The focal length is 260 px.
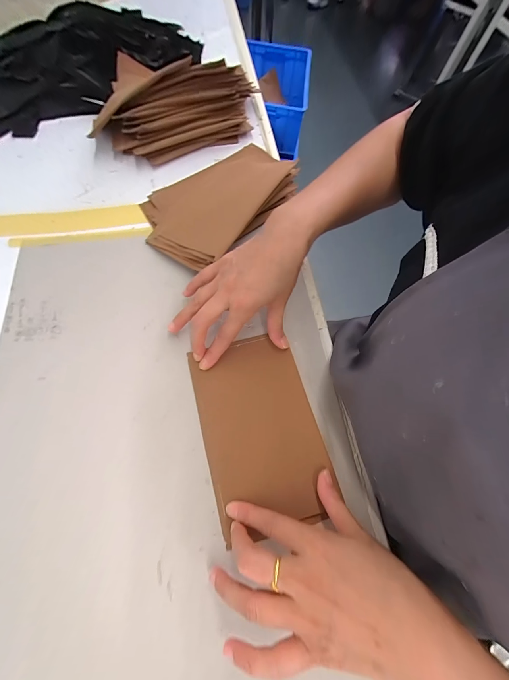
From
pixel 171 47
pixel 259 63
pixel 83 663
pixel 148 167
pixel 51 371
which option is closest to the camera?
pixel 83 663

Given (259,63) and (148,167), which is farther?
(259,63)

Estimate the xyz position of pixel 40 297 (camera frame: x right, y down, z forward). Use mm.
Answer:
(-262, -52, 325)

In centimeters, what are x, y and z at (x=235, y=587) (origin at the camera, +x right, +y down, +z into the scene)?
(-1.4, 18.3, 19.6)

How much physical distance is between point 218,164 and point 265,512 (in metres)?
0.48

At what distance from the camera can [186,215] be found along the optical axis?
367mm

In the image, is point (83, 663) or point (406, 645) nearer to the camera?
point (406, 645)

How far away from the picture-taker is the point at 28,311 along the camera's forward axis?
0.32 meters

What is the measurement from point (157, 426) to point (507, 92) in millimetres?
375

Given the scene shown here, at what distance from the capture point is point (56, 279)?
0.34 metres

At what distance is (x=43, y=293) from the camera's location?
0.33m

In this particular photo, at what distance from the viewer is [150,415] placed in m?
0.28

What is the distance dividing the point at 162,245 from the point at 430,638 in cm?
42.0

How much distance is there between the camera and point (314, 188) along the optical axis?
271 mm

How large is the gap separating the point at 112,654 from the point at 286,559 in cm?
16.8

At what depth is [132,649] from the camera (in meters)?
0.21

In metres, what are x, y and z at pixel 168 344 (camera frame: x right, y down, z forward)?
(-0.100, 0.005, 0.308)

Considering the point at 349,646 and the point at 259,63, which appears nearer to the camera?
the point at 349,646

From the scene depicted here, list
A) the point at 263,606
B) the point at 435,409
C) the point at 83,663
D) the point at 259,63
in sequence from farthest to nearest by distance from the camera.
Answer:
1. the point at 259,63
2. the point at 83,663
3. the point at 263,606
4. the point at 435,409

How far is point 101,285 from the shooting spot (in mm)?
336

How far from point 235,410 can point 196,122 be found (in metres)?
0.44

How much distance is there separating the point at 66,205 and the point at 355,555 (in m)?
0.56

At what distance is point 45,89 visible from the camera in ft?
1.50
